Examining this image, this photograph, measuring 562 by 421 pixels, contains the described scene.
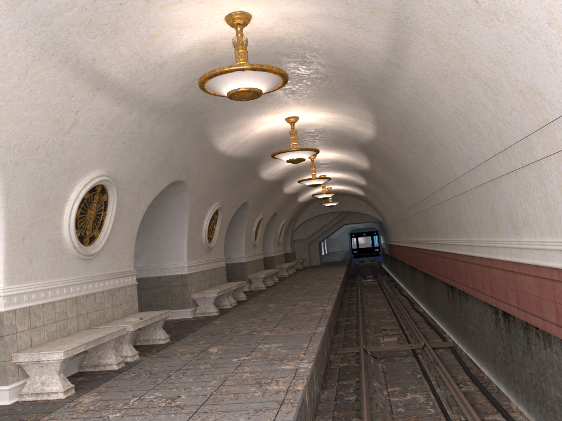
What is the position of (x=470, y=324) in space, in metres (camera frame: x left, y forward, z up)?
(-3.47, 9.34, -2.09)

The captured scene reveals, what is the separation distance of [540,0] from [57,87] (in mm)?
4491

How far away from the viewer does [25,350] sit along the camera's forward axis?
18.5 ft

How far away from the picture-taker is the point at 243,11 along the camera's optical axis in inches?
223

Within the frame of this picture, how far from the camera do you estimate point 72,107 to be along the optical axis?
5.77m

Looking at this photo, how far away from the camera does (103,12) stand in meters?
4.89

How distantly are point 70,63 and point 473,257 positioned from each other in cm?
635

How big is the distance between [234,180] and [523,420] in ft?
28.9

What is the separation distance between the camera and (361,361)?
30.2 ft

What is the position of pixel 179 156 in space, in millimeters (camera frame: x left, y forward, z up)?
(1818, 9233, 982)

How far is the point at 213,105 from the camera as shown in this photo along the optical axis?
8.37 m

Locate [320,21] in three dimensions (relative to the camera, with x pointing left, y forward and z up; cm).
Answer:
(-44, 579, 214)

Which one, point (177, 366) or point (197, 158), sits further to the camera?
point (197, 158)

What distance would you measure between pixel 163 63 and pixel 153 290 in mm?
6485

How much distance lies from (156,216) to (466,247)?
256 inches

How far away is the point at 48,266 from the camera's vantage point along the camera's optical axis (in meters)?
6.33

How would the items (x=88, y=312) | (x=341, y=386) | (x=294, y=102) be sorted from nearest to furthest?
(x=88, y=312), (x=341, y=386), (x=294, y=102)

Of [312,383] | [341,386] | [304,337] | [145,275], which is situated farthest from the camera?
[145,275]

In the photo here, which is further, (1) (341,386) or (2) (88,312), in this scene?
(1) (341,386)

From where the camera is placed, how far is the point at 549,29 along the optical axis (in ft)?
11.0

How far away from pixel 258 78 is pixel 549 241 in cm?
330

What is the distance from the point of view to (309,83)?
8.28 meters
